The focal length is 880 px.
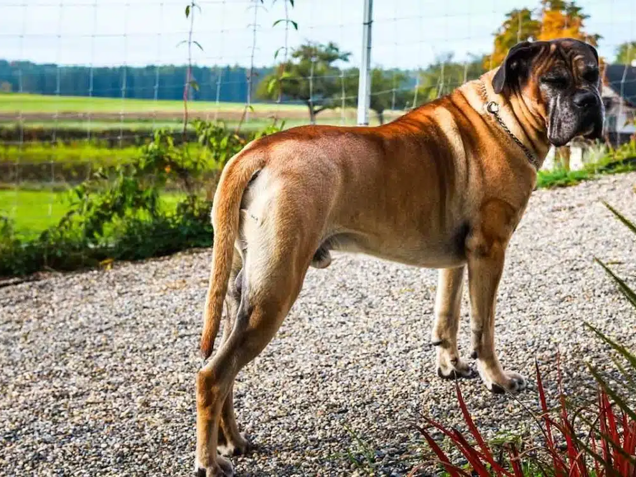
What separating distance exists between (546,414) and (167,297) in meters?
4.67

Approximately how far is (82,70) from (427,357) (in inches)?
227

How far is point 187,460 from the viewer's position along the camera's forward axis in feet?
12.3

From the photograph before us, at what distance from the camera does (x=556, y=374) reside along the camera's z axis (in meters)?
4.32

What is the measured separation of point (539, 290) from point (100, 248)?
13.4 feet

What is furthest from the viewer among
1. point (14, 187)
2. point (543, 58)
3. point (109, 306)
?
point (14, 187)

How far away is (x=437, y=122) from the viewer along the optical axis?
4113 mm

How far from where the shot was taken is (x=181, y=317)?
19.7ft

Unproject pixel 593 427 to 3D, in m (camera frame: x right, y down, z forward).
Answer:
(0.58, 0.40, 1.83)

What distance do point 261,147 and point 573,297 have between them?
2.90m

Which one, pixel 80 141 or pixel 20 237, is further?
pixel 80 141

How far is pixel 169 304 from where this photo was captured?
6300 millimetres

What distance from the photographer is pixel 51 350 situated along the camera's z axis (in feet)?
18.1

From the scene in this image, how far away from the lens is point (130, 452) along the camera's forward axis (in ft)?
12.7

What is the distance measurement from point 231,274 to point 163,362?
5.72ft

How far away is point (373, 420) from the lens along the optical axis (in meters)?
3.89

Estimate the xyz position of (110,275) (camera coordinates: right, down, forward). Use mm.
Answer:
(-1725, 310, 7351)

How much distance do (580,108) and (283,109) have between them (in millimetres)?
5328

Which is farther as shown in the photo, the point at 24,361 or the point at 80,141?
the point at 80,141

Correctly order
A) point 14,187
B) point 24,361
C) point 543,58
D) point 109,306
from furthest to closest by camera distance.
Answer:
point 14,187
point 109,306
point 24,361
point 543,58

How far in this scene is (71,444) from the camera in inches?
158

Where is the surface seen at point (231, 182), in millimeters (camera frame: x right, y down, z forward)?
(-326, -210, 3325)

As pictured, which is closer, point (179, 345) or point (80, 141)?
point (179, 345)
